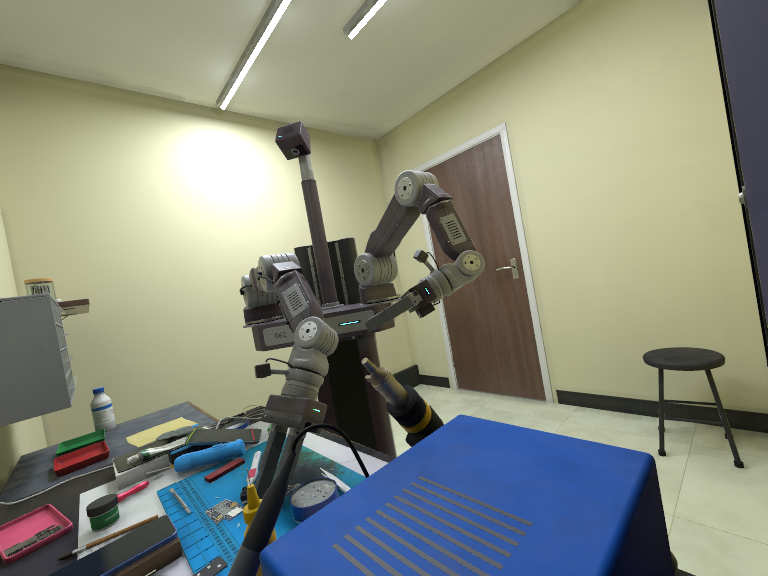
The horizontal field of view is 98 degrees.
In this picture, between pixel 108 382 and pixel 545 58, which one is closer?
pixel 108 382

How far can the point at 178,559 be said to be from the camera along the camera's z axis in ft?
1.463

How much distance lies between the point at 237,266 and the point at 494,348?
2.065 meters

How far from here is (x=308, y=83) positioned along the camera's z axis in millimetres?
2274

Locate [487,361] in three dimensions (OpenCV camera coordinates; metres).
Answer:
(0.862, 0.612, 2.783)

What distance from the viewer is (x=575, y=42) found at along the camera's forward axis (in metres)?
2.019

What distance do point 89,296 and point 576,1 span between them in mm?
3231

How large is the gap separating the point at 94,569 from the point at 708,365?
2111mm

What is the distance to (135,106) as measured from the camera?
204.2 cm

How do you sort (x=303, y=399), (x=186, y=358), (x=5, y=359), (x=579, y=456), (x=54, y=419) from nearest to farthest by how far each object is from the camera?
(x=579, y=456)
(x=303, y=399)
(x=5, y=359)
(x=54, y=419)
(x=186, y=358)

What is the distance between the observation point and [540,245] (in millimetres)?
2336

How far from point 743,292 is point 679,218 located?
1.515 feet

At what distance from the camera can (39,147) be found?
1741mm

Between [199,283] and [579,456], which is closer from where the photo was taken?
[579,456]

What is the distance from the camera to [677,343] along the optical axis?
186.9cm

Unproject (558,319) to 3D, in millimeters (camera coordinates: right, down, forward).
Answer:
(1211, 219, 2318)

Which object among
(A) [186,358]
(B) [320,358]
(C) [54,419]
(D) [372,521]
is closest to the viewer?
(D) [372,521]

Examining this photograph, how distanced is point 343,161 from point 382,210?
59.1 centimetres

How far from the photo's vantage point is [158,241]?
2.046 m

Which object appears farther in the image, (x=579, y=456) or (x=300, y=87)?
(x=300, y=87)

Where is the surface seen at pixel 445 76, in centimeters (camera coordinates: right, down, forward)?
(45.6, -157.0, 248.0)

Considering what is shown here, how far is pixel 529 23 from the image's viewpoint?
2078 mm

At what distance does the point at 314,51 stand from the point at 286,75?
0.275 metres
